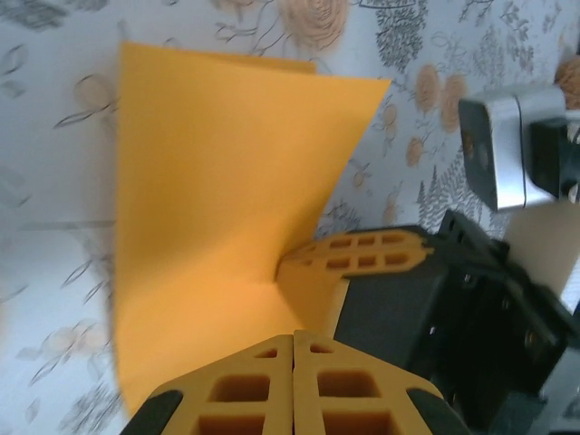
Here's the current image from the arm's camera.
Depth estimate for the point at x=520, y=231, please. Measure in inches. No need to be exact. 6 inches.
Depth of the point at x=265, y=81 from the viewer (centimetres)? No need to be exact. 13 centimetres.
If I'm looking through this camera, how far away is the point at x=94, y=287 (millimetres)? 113 millimetres.
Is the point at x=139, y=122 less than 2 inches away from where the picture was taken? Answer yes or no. No.
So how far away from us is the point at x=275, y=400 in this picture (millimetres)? 61 millimetres.
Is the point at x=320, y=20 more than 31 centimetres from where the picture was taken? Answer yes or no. No.
